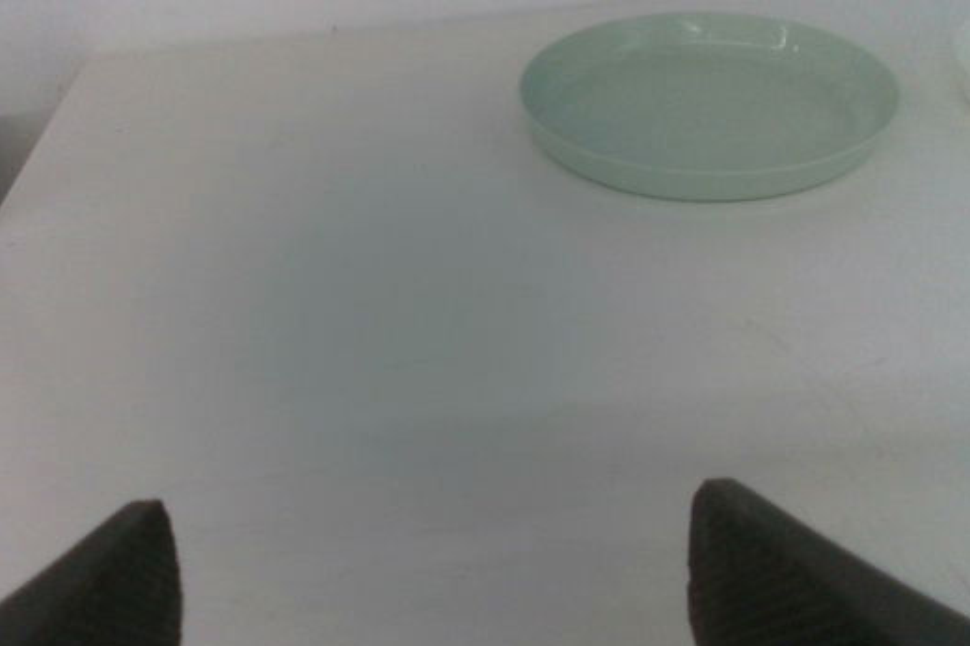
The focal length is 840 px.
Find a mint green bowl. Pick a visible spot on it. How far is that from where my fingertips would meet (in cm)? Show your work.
Where the fingertips would meet: at (449, 541), depth ≈ 11.9 cm
Mint green bowl: at (712, 107), depth ≈ 45.0 cm
Forward = object depth - fingertip depth = 45.0 - 11.9 = 33.1 cm
Right of the fingertips ≈ 15.0 cm
Down from the fingertips ≈ -15.2 cm
Straight-line distance = sqrt(forward^2 + right^2 + down^2) = sqrt(33.1^2 + 15.0^2 + (-15.2)^2) = 39.4 cm
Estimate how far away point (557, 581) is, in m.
0.238
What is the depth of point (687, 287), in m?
0.337
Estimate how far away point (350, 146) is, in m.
0.456
